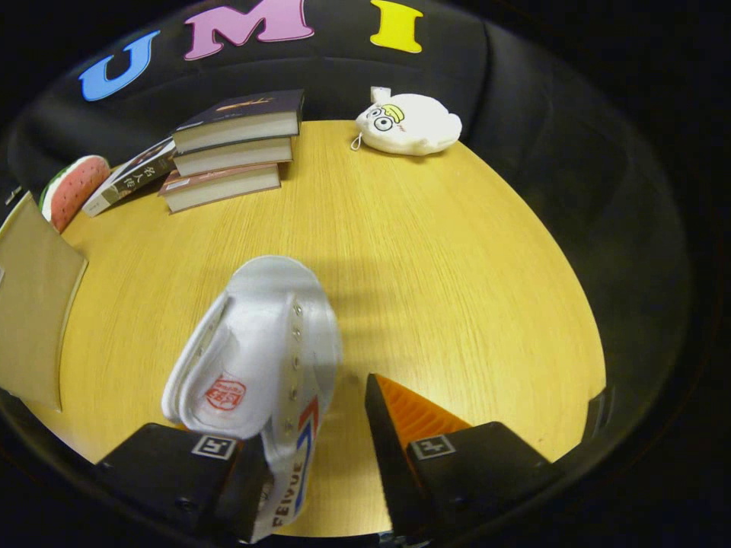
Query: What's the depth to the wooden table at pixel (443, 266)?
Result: approx. 24.8 cm
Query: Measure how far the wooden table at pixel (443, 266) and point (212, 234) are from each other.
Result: approx. 26.1 cm
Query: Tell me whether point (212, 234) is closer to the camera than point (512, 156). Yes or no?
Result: yes
